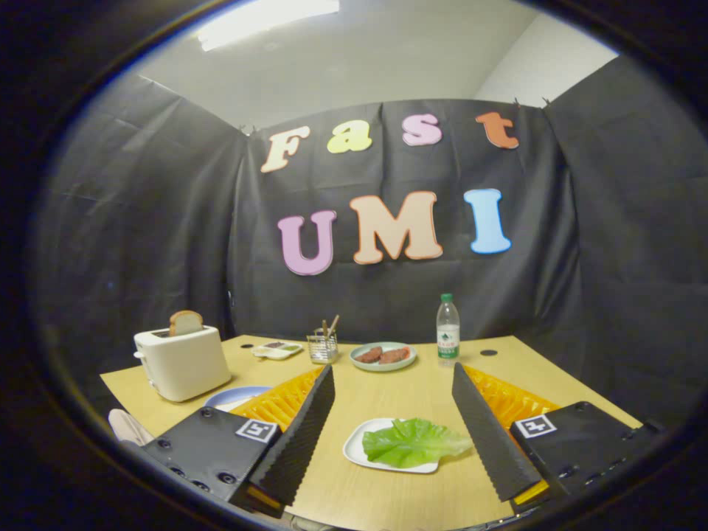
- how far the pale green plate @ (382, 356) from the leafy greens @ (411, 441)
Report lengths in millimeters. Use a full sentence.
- As the crow flies, the pale green plate @ (382, 356) to the leafy greens @ (411, 441) is 426 millimeters.
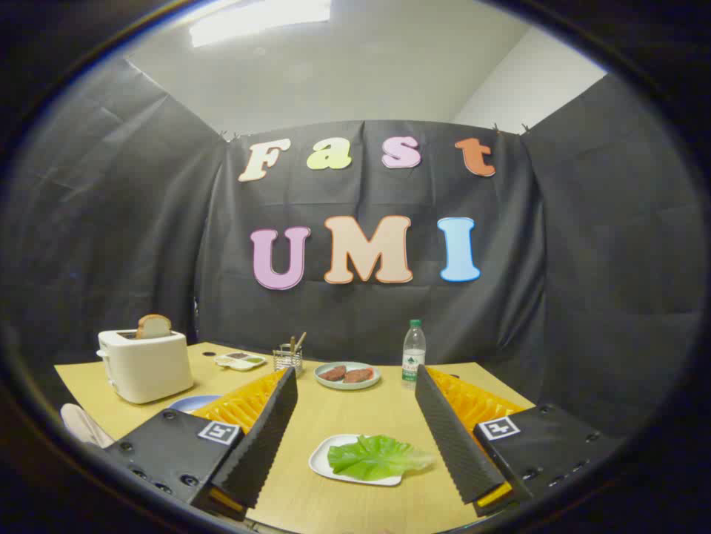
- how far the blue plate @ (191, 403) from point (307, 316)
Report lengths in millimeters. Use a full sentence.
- As the crow flies, the blue plate @ (191, 403) to point (307, 316) is 710 millimeters.
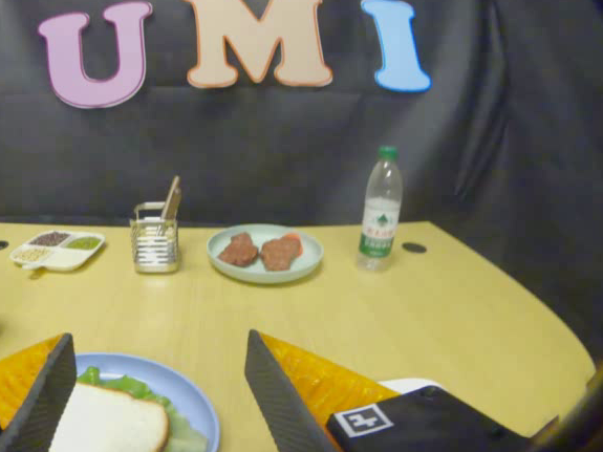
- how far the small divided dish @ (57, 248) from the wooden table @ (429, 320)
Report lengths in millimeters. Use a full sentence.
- As the crow flies, the small divided dish @ (57, 248) to the wooden table @ (429, 320) is 654 millimeters.
